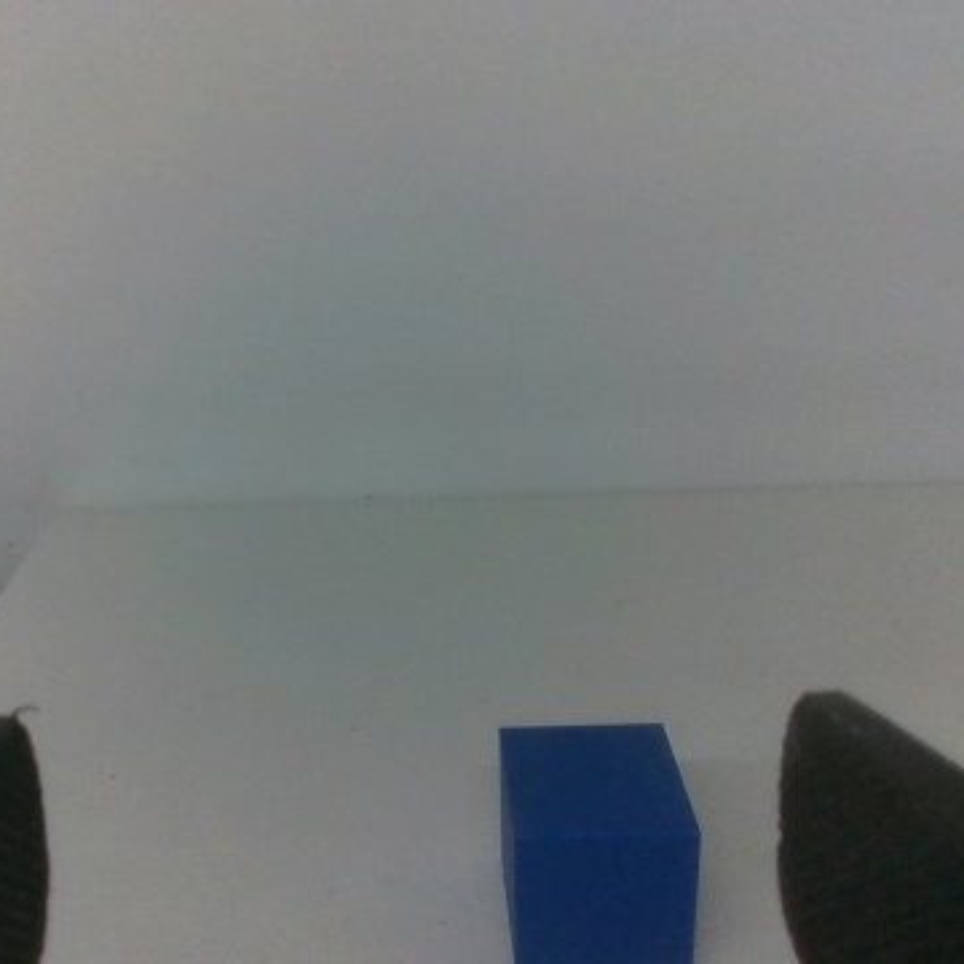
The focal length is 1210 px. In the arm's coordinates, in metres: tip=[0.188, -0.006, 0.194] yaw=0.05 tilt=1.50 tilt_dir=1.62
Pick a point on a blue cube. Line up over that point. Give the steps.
Blue cube: pixel (601, 828)
Going straight down, the gripper lands: below the image
Gap right in the image ≈ 0.056 m
Gap up in the image ≈ 0.154 m
Image right, in the arm's axes = (cos(yaw), sin(yaw)) = (cos(0.05), sin(0.05)) = (0.999, 0.050)
Image up, in the arm's axes = (-sin(yaw), cos(yaw)) = (-0.050, 0.999)
Move = gap right · image right + gap up · image up = 0.056 · (0.999, 0.050) + 0.154 · (-0.050, 0.999) = (0.048, 0.157) m
Target = tip + move = (0.188, -0.006) + (0.048, 0.157) = (0.236, 0.151) m
Length of the move = √(0.048² + 0.157²) = 0.164 m
Already lined up (within 0.02 m)? 0.164 ≥ 0.02, so no
